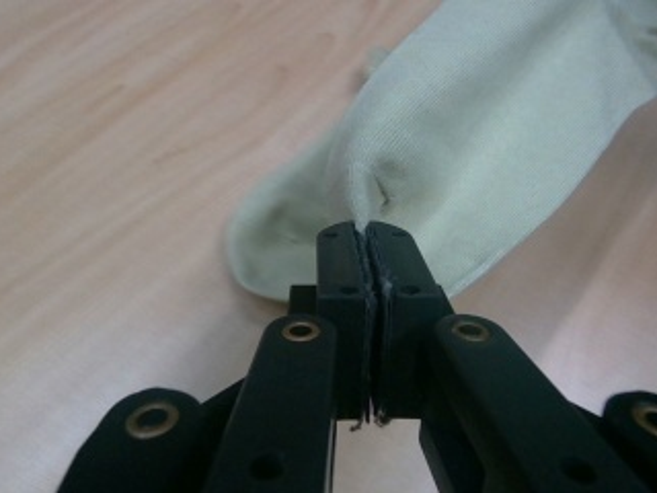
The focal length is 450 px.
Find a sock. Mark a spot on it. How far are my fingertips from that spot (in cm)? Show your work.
Where the fingertips would meet: pixel (356, 276), depth ≈ 11.4 cm
Sock: pixel (465, 144), depth ≈ 12.0 cm
Forward = object depth - fingertip depth = 12.0 - 11.4 = 0.6 cm
Right of the fingertips ≈ 3.0 cm
Down from the fingertips ≈ -3.5 cm
Total distance = √(forward² + right² + down²) = √(0.6² + 3.0² + (-3.5)²) = 4.6 cm
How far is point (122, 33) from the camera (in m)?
0.283
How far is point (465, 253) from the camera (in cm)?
11.2
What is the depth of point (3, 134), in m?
0.242
